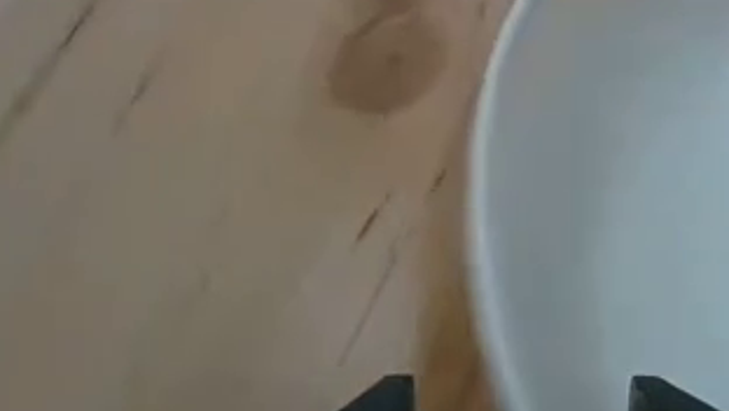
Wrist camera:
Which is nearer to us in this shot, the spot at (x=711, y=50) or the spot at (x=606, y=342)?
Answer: the spot at (x=606, y=342)
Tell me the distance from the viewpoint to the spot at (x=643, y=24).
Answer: 0.145 m
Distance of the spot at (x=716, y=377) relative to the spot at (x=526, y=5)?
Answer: 0.071 m
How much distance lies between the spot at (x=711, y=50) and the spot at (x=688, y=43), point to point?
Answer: 0.006 m
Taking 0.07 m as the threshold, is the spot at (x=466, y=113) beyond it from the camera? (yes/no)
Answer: yes
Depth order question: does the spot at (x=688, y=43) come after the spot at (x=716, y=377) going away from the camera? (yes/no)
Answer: yes
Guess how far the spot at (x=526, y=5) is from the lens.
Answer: 0.130 m
